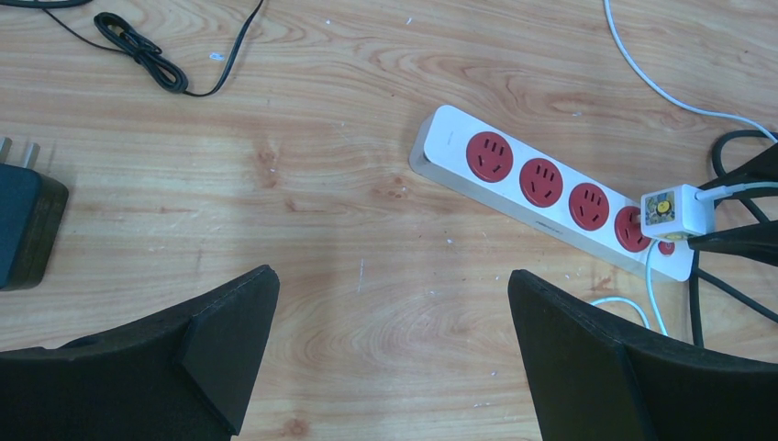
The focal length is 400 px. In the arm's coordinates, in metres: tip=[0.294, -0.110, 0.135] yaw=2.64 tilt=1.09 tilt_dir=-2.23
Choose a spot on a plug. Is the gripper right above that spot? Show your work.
Plug: pixel (33, 197)
Spot straight below the gripper: (342, 285)
Gap right in the picture ≈ -0.164 m
Gap up in the picture ≈ 0.037 m
Picture right, in the arm's axes = (cos(yaw), sin(yaw)) = (cos(2.64), sin(2.64)) = (-0.877, 0.481)
Picture up, in the arm's axes = (-sin(yaw), cos(yaw)) = (-0.481, -0.877)
Move = gap right × picture right + gap up × picture up = -0.164 × (-0.877, 0.481) + 0.037 × (-0.481, -0.877) = (0.126, -0.111) m
Target = tip + move = (0.294, -0.110) + (0.126, -0.111) = (0.420, -0.221) m
Distance to move = √(0.126² + (-0.111)²) = 0.168 m
Lined up (within 0.02 m)? 0.168 ≥ 0.02, so no
